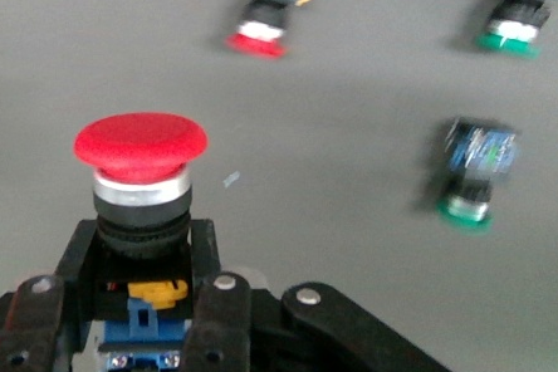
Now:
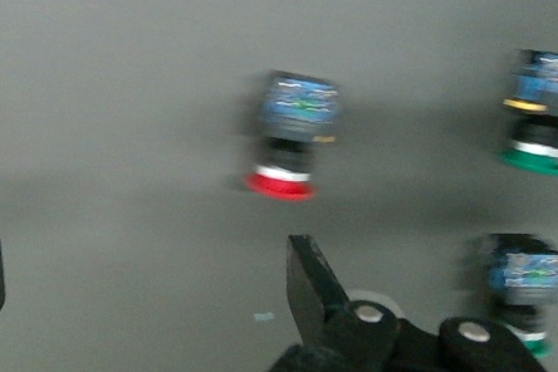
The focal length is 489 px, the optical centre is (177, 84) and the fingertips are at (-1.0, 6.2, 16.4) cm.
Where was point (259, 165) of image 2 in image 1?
[239, 23]
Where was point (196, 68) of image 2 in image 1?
out of view
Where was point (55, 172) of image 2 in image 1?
[42, 20]
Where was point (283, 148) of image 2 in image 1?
[263, 8]
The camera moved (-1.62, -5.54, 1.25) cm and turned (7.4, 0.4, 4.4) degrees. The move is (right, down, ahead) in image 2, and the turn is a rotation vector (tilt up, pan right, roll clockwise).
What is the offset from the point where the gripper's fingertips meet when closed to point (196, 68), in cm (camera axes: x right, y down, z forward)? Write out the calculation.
Match in image 1: out of view, so can't triangulate
Depth by eye ≈ 32.0 cm
Right of the camera = (x − centre x) × depth ÷ focal length = (196 − 177) × 32.0 ÷ 489 = 1.2 cm
Down from the camera = (y − centre y) × depth ÷ focal length = (68 − 84) × 32.0 ÷ 489 = -1.0 cm
Offset = (right, down, depth) − fingertips = (1.2, -1.0, 32.0) − (-1.0, 6.2, 16.4) = (2.2, -7.2, 15.6) cm
Would the fingertips close on that exact spot? no
